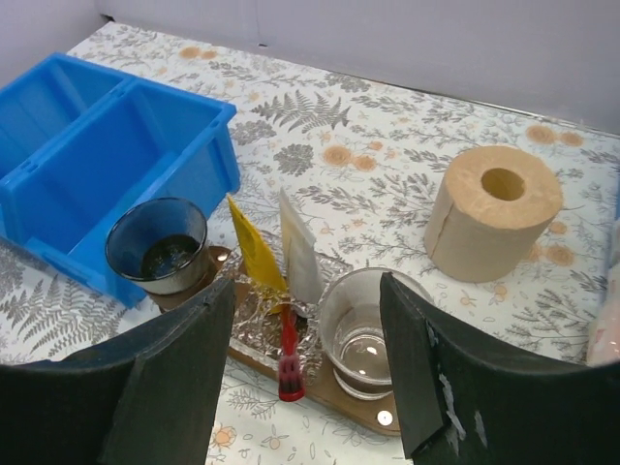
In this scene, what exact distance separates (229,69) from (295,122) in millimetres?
193

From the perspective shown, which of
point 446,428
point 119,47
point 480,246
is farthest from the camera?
point 119,47

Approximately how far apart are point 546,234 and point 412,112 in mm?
259

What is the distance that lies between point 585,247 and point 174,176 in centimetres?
46.2

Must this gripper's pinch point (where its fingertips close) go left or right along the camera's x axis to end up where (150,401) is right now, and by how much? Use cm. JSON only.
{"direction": "left", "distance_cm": 2.9}

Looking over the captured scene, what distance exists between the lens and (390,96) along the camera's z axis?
1.971 feet

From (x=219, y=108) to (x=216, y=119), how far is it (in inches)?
0.82

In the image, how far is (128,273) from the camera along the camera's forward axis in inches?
12.09

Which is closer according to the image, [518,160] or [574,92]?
[518,160]

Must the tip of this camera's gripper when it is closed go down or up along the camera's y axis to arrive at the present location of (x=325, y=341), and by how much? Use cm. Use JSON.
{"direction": "down", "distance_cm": 5.3}

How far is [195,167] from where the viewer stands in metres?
0.420

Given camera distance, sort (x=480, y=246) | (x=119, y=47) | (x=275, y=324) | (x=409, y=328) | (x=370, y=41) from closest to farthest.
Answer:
(x=409, y=328) → (x=275, y=324) → (x=480, y=246) → (x=370, y=41) → (x=119, y=47)

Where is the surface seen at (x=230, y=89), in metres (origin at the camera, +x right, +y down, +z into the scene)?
(-0.134, -0.246, 0.634)

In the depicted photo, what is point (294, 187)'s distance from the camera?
1.666 feet

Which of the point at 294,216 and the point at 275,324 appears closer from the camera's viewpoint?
the point at 294,216

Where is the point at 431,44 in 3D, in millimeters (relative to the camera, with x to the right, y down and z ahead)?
(183, -291, 570)

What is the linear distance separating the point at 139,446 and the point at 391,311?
0.277 feet

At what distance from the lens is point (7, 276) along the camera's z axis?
45.7 cm

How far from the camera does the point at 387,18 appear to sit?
0.570m

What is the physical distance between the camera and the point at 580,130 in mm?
537

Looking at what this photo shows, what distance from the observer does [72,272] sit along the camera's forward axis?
39.6 centimetres

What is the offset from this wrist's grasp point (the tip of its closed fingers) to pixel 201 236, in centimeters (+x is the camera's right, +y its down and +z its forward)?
(-9.3, -1.9, 18.3)

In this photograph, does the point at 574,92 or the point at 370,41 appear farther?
the point at 370,41

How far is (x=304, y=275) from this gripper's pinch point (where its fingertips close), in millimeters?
129

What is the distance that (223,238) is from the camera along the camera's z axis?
0.470 meters

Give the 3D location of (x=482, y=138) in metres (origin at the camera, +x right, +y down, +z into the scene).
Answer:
(0.246, -0.141, 0.539)

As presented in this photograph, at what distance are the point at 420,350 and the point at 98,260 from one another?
0.464m
